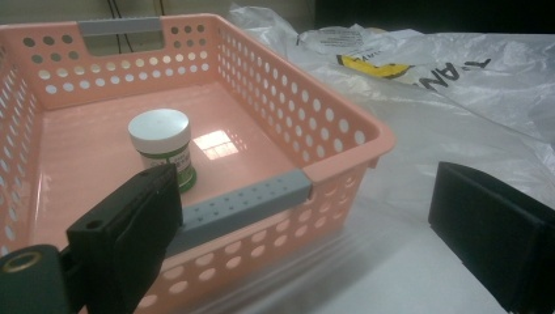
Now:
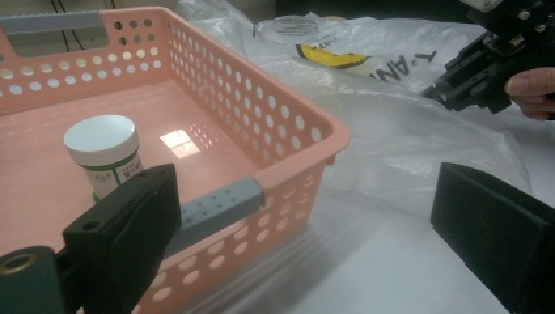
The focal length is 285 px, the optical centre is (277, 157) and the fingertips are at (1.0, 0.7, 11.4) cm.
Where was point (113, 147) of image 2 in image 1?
[170, 137]
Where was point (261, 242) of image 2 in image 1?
[298, 238]
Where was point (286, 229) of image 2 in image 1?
[322, 228]
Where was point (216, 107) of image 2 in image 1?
[259, 109]
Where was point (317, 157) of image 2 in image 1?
[362, 157]
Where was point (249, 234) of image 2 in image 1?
[289, 228]
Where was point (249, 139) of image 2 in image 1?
[290, 140]
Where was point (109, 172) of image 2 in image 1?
[163, 160]
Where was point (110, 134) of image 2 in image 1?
[168, 125]
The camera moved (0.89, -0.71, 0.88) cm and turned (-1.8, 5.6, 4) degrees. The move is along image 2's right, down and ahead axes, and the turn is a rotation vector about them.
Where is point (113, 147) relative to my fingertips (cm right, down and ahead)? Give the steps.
In image 1: (170, 137)
Lens distortion: small
Without the rotation = (170, 137) rotated by (1.8, -5.6, -4) degrees = (135, 136)
Disparity in x = 135 - 113 = 22 px
Pixels from centre = 135 - 277 = -142 px
Depth = (focal length * move right - pixels from centre * move ahead) / disparity = (285 * 0.89 - (-142) * 0.88) / 22 = (253.65 - (-124.96)) / 22 = 378.61 / 22 = 17.2 cm
Right of the camera = (x - centre x) * depth / focal length = (113 - 277) * 17.2 / 285 = -9.9 cm
Down from the camera = (y - centre y) * depth / focal length = (147 - 157) * 17.2 / 285 = -0.6 cm
Offset = (right, down, depth) - fingertips = (-9.9, -0.6, 17.2) - (1.0, 0.7, 11.4) = (-10.9, -1.3, 5.8) cm
Would closing now pinch that exact spot? no
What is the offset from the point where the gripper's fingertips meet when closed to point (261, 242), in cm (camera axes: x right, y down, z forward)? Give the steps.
In image 1: (298, 238)
Lens distortion: small
Without the rotation = (298, 238) rotated by (1.8, -5.6, -4) degrees = (275, 227)
Disparity in y = 227 - 242 = -15 px
Pixels from centre = 227 - 157 = 70 px
Depth = (focal length * move down - pixels from centre * move ahead) / disparity = (285 * (-0.71) - 70 * 0.88) / (-15) = (-202.35 - 61.6) / (-15) = -263.95 / (-15) = 17.6 cm
Right of the camera = (x - centre x) * depth / focal length = (261 - 277) * 17.6 / 285 = -1.0 cm
Down from the camera = (y - centre y) * depth / focal length = (242 - 157) * 17.6 / 285 = 5.2 cm
Offset = (right, down, depth) - fingertips = (-1.0, 5.2, 17.6) - (1.0, 0.7, 11.4) = (-2.0, 4.5, 6.2) cm
Would closing now pinch that exact spot? no
